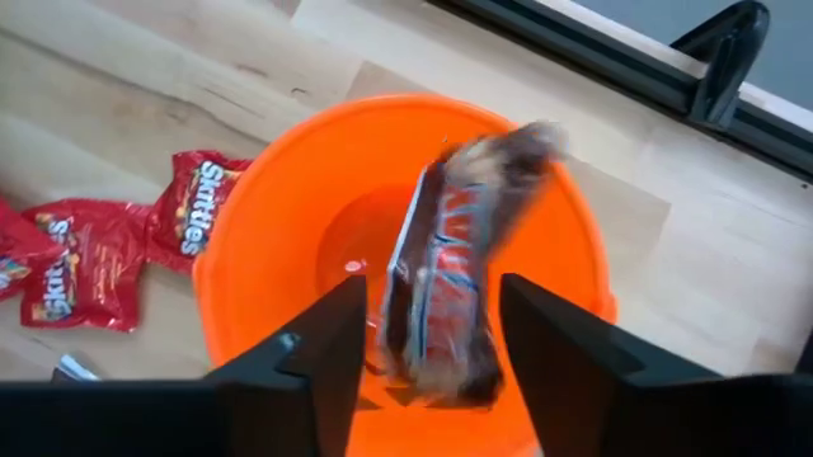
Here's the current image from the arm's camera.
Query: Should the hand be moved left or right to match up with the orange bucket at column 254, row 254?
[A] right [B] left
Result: [B] left
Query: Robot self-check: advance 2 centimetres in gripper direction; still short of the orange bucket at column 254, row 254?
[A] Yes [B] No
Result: [A] Yes
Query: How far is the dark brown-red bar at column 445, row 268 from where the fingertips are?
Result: 1.1 centimetres
